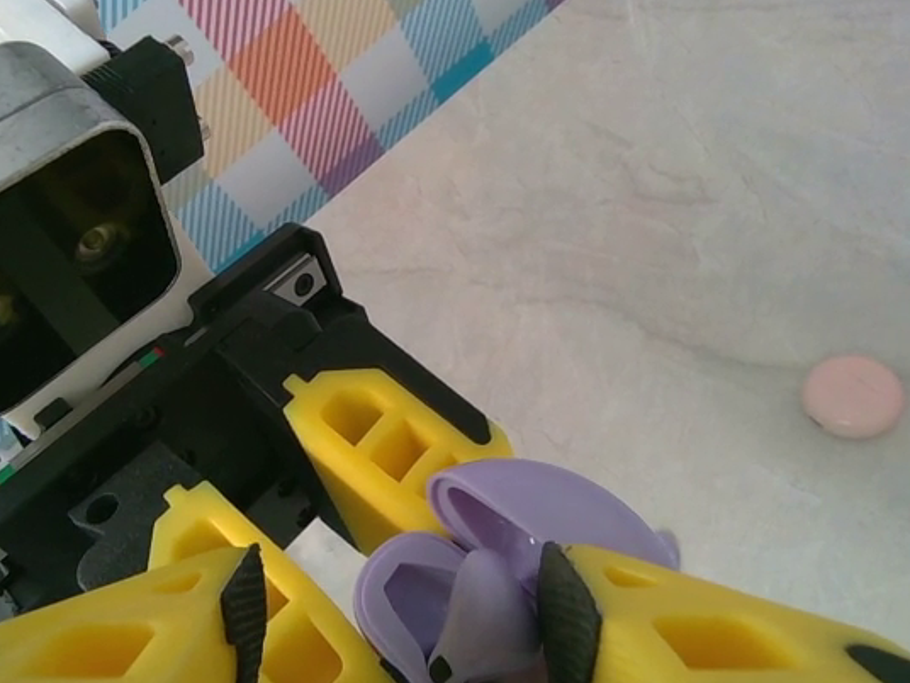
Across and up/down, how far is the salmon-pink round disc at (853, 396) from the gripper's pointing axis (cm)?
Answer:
The sideways and vertical offset from the gripper's axis to the salmon-pink round disc at (853, 396) is 26 cm right and 13 cm down.
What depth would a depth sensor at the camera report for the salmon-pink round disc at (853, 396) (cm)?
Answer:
In this image, the depth of the salmon-pink round disc at (853, 396) is roughly 38 cm.
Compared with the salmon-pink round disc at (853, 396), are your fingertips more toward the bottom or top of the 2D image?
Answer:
The fingertips are nearer the bottom of the 2D image than the salmon-pink round disc at (853, 396).
